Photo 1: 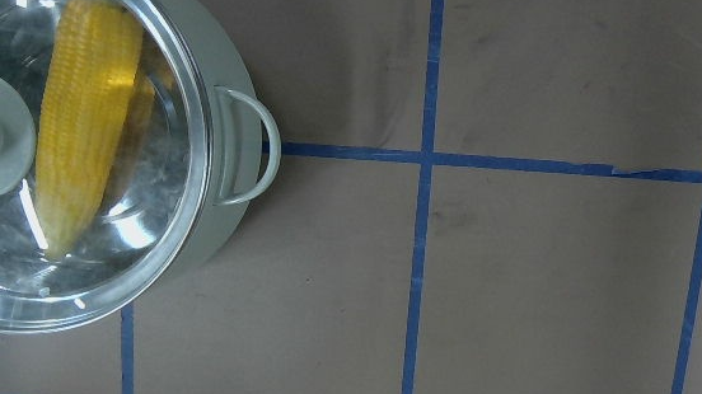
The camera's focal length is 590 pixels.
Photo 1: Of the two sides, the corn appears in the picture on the left.
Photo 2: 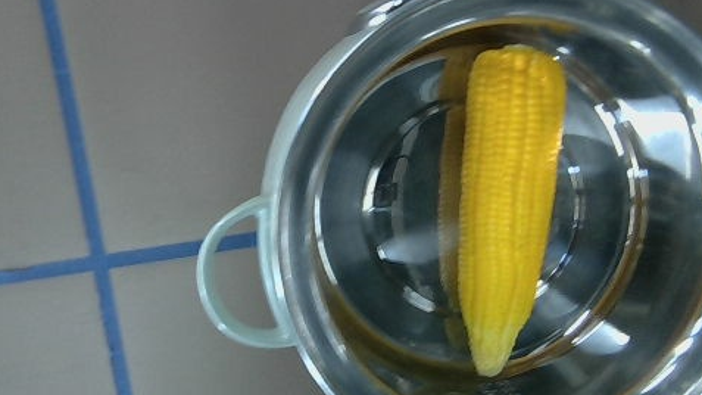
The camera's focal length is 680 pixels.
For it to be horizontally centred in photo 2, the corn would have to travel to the left.
